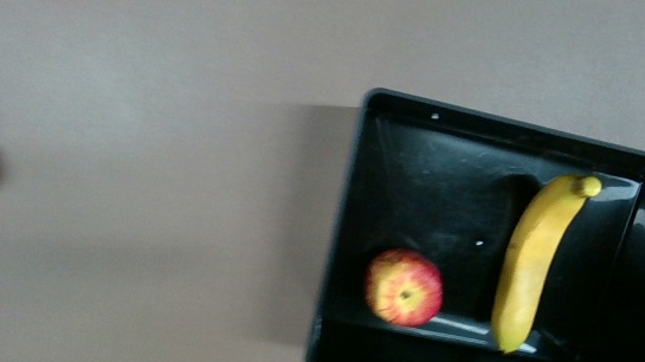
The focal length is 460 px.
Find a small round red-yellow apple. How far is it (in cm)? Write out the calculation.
Location: (402, 280)
Endpoints: (365, 287), (442, 287)
Apparent span = 442 − 365 = 77 px
Actual span ≈ 7.2 cm
Distance = focal length × actual span / apparent span = 460 × 7.2 / 77 = 43.0 cm
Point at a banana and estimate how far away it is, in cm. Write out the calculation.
Location: (560, 200)
Endpoints: (494, 336), (574, 175)
Apparent span = √((574 − 494)² + (336 − 175)²) = 180 px
Actual span ≈ 17.4 cm
Distance = focal length × actual span / apparent span = 460 × 17.4 / 180 = 44.5 cm
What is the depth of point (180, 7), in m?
0.422
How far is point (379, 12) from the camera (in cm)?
42.9
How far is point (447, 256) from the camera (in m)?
0.481
